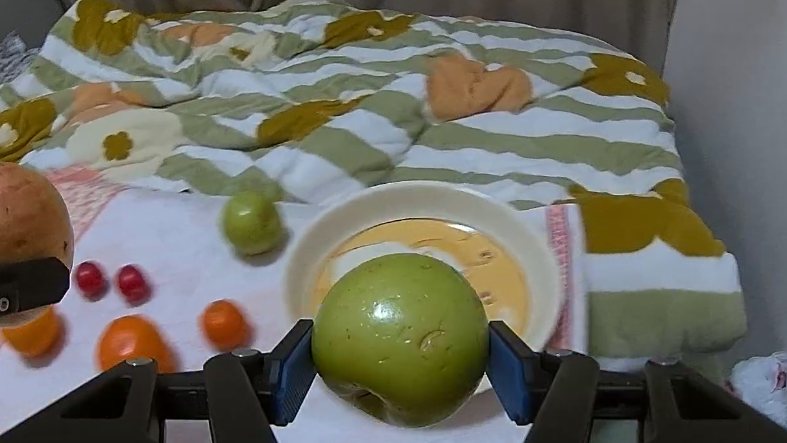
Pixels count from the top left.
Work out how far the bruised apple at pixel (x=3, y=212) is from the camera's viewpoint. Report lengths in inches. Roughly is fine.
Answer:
Roughly 5in from the viewpoint.
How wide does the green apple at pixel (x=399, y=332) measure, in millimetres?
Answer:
Approximately 46mm.
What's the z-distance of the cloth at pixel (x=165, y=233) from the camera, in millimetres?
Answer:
Maybe 425mm.
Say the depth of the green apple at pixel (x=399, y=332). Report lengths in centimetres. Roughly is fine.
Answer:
Estimated at 11cm.
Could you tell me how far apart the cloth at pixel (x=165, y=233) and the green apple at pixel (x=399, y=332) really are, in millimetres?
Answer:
Straight line: 382mm.
